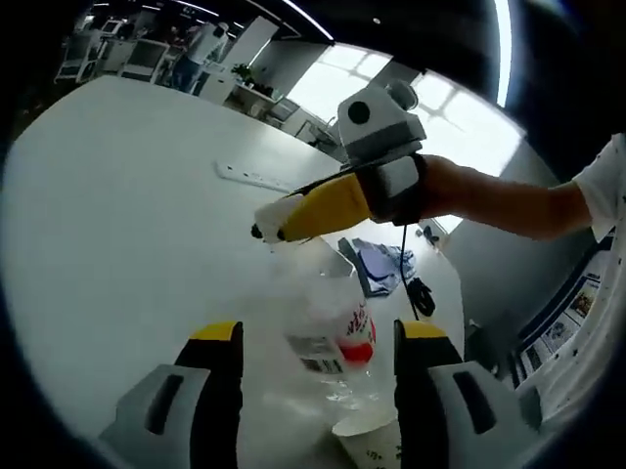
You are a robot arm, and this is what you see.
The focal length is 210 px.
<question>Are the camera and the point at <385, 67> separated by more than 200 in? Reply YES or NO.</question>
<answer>NO</answer>
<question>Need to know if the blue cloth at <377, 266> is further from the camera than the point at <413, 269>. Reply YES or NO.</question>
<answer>NO</answer>
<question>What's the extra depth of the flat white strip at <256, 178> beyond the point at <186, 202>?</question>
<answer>~6.5 in</answer>
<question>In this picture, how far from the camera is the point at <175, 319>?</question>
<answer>~4.6 in</answer>
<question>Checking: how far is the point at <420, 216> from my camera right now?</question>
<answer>~8.2 in</answer>
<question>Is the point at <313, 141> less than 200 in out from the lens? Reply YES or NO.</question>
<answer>YES</answer>
